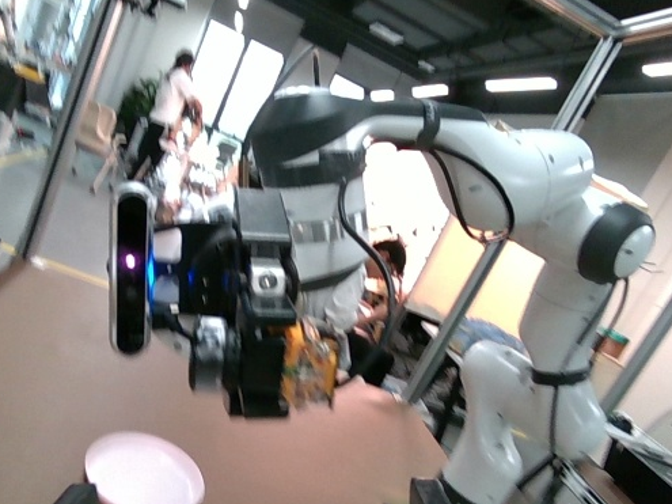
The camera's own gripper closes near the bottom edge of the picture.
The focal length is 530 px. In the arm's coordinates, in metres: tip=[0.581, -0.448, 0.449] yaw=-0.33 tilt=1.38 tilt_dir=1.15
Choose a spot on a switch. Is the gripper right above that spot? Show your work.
Switch: at (306, 366)
Going straight down, the gripper lands: below the picture
Offset right in the picture ≈ 0.038 m
Offset up in the picture ≈ 0.191 m
Picture right, in the arm's axes = (cos(yaw), sin(yaw)) = (cos(-0.33), sin(-0.33)) = (0.946, -0.324)
Picture up, in the arm's axes = (-sin(yaw), cos(yaw)) = (0.324, 0.946)
Move = offset right × picture right + offset up × picture up = 0.038 × (0.946, -0.324) + 0.191 × (0.324, 0.946) = (0.098, 0.168) m
Target = tip + move = (0.581, -0.448) + (0.098, 0.168) = (0.679, -0.280) m
Distance to move = √(0.098² + 0.168²) = 0.194 m
Lined up (within 0.02 m)? 0.194 ≥ 0.02, so no
